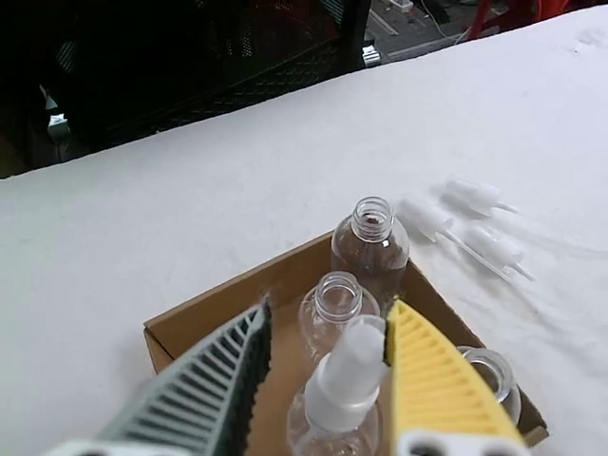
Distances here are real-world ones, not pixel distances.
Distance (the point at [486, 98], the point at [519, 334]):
20.1 cm
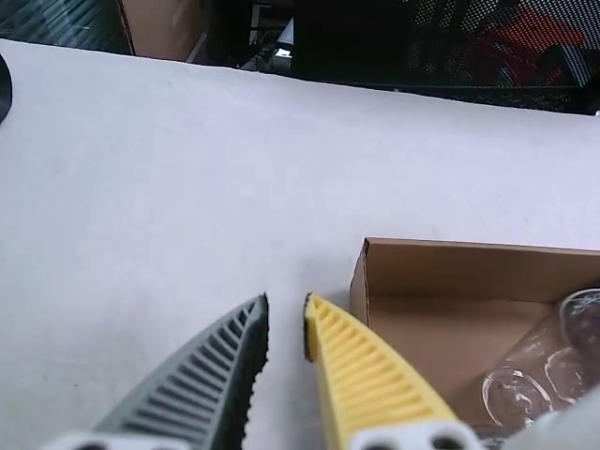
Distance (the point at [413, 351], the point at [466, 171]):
14.4 cm
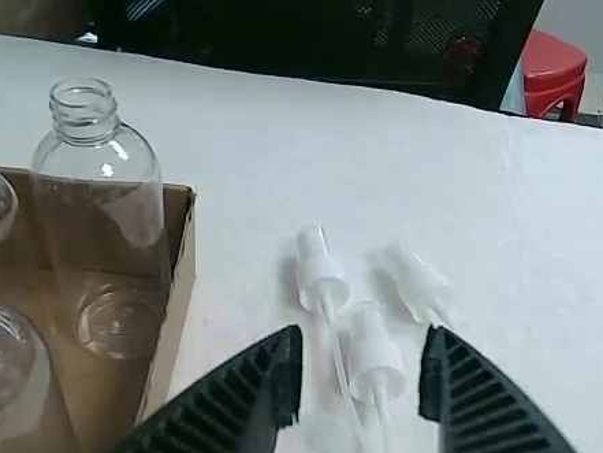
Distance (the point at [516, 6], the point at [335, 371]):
45.5 cm
